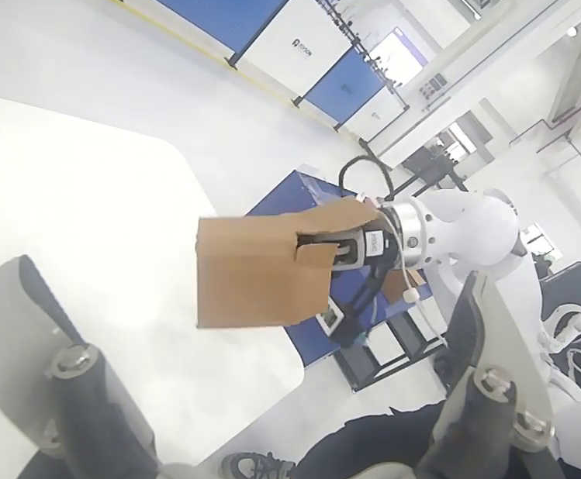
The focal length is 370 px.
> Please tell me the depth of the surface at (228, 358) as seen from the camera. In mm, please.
575 millimetres
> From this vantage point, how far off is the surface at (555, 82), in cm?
625.2 centimetres
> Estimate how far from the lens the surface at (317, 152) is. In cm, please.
459.1 centimetres
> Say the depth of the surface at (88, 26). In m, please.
2.337 metres
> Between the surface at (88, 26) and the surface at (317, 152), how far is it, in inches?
109.8 inches
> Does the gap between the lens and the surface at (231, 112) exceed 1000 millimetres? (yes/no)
Yes
